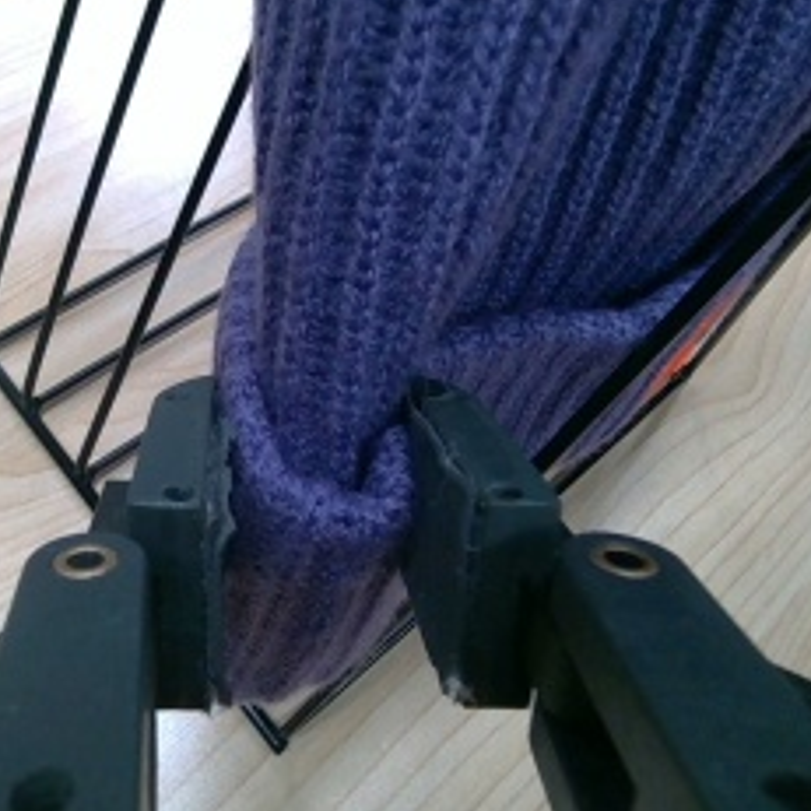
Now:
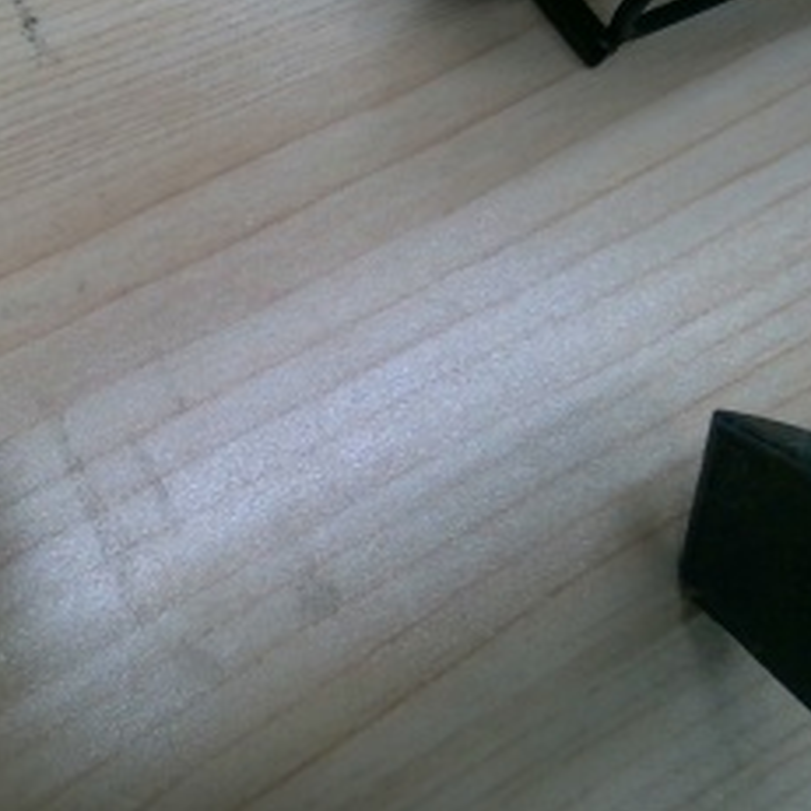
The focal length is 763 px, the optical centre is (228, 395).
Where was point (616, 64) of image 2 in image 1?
[293, 742]
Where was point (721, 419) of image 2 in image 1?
on the gripper
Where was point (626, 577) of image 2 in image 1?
out of view
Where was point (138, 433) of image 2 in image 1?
out of view
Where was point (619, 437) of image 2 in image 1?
out of view
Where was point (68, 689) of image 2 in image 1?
out of view
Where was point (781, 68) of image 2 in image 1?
[389, 723]
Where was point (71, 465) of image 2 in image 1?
out of view
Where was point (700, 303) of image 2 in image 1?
out of view
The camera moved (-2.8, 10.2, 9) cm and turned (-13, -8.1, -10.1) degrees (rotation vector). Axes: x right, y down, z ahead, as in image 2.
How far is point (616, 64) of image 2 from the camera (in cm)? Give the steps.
Match in image 1: (293, 742)
Lens distortion: small
Without the rotation = (293, 742) rotated by (13, 8.1, 10.1) degrees = (350, 569)
Shift in y = 569 - 64 = 505 px
Pixels from centre = 569 - 395 = 174 px
Depth = (focal length · move down - pixels from centre · move ahead) / shift = (763 · 10.2 - 174 · 9) / 505 = (7782.6 - 1566) / 505 = 6216.6 / 505 = 12.3 cm
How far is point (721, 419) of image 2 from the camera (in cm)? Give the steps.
Match in image 1: it moves with the camera, so can't triangulate
Depth by eye ≈ 8.0 cm
